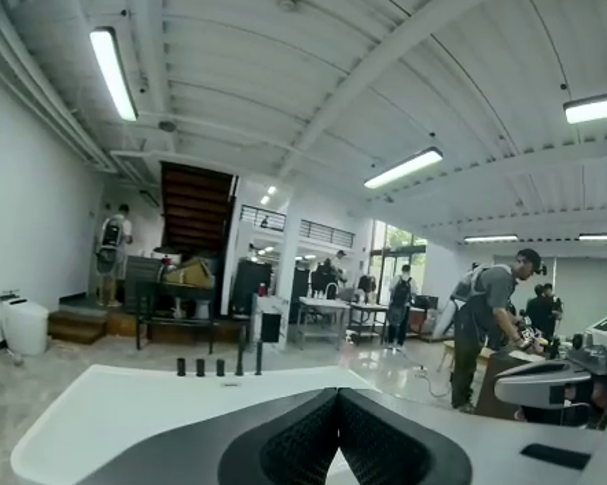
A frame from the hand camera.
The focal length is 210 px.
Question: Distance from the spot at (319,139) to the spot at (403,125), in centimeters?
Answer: About 109.9 centimeters apart.

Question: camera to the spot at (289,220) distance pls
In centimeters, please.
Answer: The spot at (289,220) sits about 372.3 centimeters away.

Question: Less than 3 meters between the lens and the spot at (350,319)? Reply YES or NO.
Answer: NO

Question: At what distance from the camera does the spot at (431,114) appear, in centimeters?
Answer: Estimated at 180.3 centimeters.

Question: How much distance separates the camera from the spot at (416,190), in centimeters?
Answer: 333.9 centimeters.

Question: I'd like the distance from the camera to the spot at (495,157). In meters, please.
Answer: Approximately 1.945 meters.

